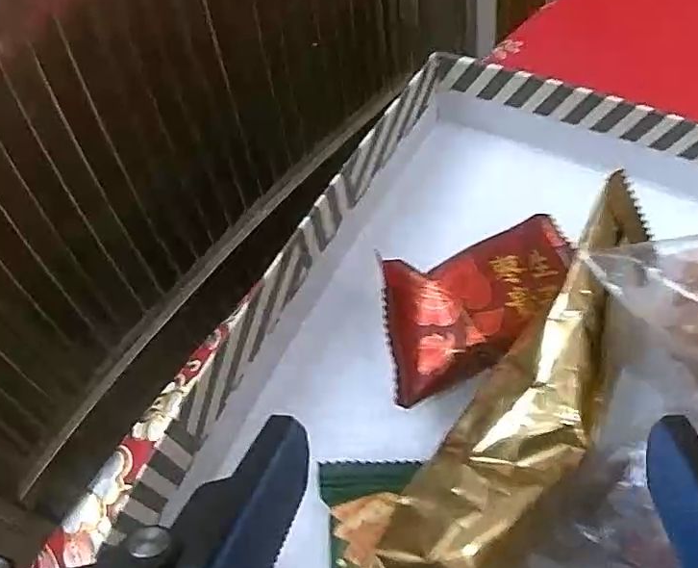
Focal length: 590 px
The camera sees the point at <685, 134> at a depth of 20cm.
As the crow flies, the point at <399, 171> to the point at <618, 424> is 13cm.
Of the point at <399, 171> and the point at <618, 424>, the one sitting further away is the point at <399, 171>.
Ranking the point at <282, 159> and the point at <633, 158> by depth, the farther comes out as the point at <282, 159>.
